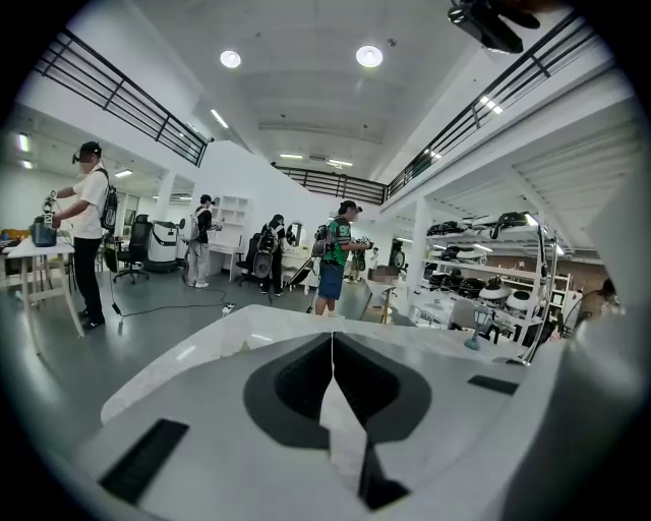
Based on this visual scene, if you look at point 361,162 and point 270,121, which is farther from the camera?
point 361,162

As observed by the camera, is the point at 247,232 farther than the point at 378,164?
No

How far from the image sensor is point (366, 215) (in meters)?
4.847

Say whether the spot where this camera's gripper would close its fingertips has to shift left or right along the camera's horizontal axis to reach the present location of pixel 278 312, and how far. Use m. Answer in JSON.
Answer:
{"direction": "left", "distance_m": 0.215}

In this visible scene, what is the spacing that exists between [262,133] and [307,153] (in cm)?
220.0

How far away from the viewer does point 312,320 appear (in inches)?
23.30

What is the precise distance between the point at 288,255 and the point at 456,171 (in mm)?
3306

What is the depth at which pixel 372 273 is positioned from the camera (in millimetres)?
2021

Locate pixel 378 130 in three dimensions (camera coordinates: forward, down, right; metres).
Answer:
(4.401, -4.610, 1.784)

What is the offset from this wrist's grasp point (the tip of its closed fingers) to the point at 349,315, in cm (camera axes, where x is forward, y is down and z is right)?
(237.6, 90.2, 33.6)

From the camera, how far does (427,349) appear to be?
45.8 centimetres

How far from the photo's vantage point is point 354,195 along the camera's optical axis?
4764mm

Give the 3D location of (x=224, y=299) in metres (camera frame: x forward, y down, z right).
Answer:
(2.040, 0.616, -1.596)

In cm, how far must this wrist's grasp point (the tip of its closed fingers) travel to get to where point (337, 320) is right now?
56.6

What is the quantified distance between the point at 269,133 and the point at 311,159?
225.8 cm

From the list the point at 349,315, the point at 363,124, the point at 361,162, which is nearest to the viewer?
the point at 349,315

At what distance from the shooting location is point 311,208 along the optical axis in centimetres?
342.3

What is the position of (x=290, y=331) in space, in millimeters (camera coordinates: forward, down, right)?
(474, 239, -128)

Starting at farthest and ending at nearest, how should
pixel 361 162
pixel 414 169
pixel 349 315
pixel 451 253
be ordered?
pixel 361 162, pixel 414 169, pixel 349 315, pixel 451 253

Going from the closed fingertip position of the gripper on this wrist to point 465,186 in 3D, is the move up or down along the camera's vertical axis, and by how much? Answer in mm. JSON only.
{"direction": "up", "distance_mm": 1167}

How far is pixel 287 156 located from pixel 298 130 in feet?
5.599

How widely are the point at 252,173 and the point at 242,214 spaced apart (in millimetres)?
989

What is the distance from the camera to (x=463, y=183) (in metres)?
1.694

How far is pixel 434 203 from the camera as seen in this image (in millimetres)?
2872

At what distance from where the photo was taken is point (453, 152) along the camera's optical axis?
1.544m

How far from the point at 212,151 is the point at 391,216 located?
5.169 m
